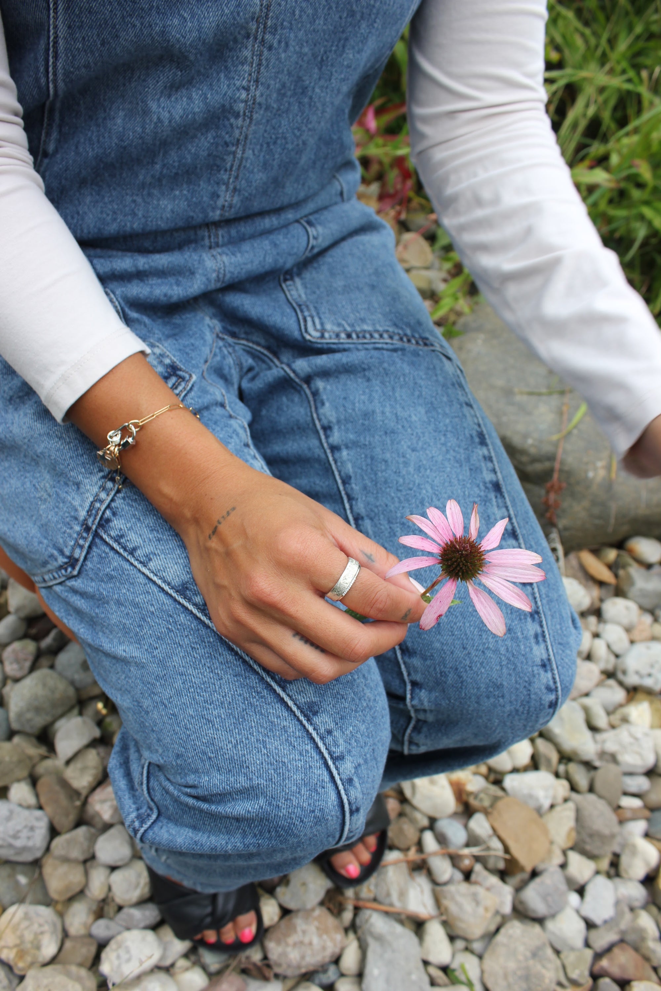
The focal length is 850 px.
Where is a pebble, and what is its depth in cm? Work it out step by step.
Location: (303, 941)
Endpoints: (268, 955), (341, 926)
Apparent size = √((341 - 268)² + (955 - 926)²) = 79 px
Physical size ≈ 5.9 cm
Distance = focal length × physical size / apparent size = 850 × 5.9 / 79 = 63.5 cm
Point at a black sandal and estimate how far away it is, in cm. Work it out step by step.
Location: (205, 911)
Endpoints: (153, 897), (263, 927)
Apparent size = √((263 - 153)² + (927 - 897)²) = 114 px
Physical size ≈ 8.3 cm
Distance = focal length × physical size / apparent size = 850 × 8.3 / 114 = 61.9 cm
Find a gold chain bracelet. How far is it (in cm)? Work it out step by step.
Location: (129, 439)
Endpoints: (101, 463), (181, 402)
Apparent size = √((181 - 101)² + (463 - 402)²) = 101 px
Physical size ≈ 5.9 cm
Distance = focal length × physical size / apparent size = 850 × 5.9 / 101 = 49.7 cm
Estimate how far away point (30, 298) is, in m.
0.485
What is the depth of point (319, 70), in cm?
54.0
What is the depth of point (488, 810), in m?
0.726
